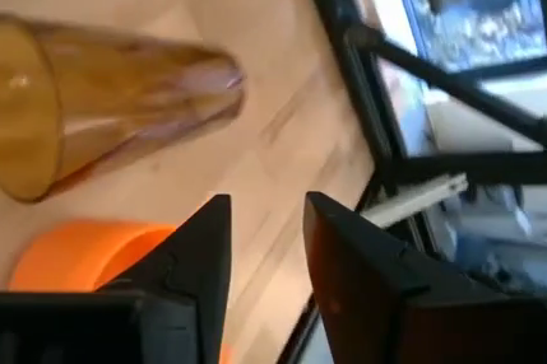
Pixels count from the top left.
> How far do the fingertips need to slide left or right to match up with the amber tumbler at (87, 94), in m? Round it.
Left by 0.07 m.
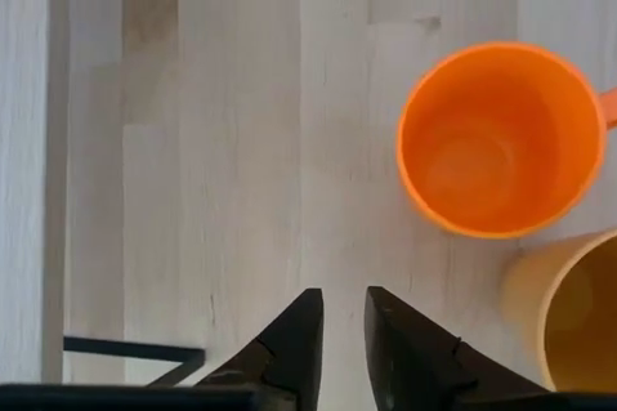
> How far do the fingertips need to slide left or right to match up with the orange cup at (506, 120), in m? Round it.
Right by 0.11 m.
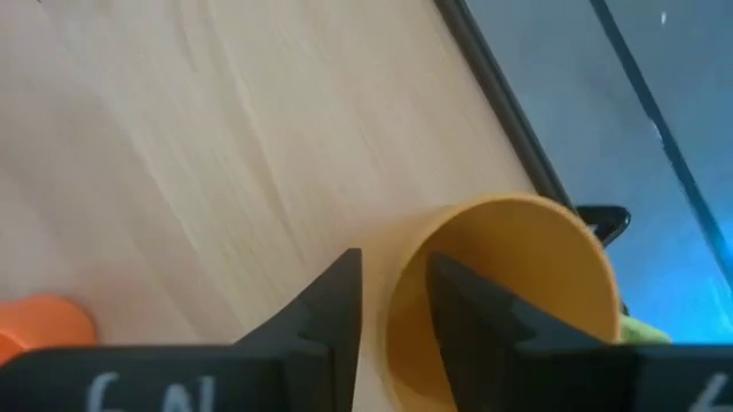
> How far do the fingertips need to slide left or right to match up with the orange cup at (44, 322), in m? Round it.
Left by 0.24 m.
